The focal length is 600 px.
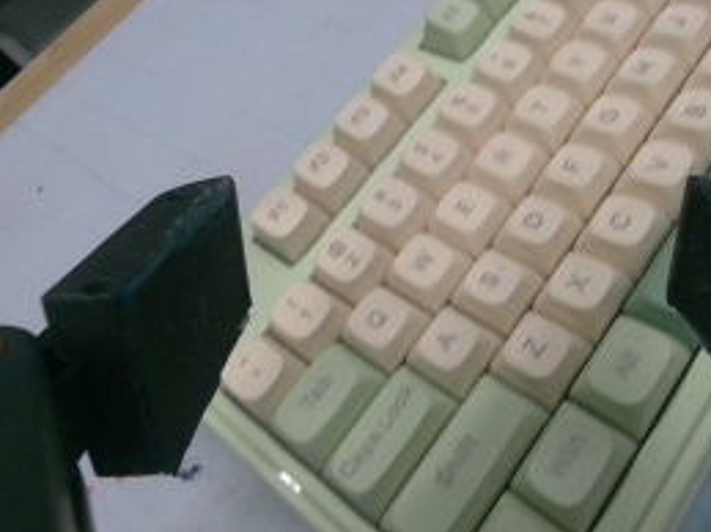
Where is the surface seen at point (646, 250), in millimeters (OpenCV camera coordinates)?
(68, -3, 133)

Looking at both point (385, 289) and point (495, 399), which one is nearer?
point (495, 399)

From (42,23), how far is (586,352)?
5.447ft

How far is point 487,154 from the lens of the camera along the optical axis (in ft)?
0.53

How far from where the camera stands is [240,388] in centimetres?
15.4

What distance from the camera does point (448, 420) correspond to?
135 mm

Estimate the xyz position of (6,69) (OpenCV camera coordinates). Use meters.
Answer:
(-0.805, -0.459, 1.481)

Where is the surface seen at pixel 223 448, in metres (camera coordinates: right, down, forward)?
(-0.039, 0.056, 0.189)

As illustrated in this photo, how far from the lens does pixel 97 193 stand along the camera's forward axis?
0.29m

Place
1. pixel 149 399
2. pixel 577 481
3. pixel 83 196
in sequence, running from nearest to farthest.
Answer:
1. pixel 149 399
2. pixel 577 481
3. pixel 83 196

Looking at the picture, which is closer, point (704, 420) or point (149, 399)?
point (149, 399)

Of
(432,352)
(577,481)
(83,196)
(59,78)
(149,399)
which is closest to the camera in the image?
(149,399)

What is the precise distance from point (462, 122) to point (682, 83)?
2.43 inches

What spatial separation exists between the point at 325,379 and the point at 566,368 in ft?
0.19

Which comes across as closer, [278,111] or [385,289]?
[385,289]

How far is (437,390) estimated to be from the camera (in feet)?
0.45

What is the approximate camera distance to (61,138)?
32.7 cm

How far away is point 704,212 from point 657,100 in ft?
0.25

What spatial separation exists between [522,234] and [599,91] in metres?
0.05

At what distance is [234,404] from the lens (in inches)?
6.34

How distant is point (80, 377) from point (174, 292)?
15 mm

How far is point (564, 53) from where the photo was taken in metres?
0.17

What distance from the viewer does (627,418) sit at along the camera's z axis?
4.65 inches
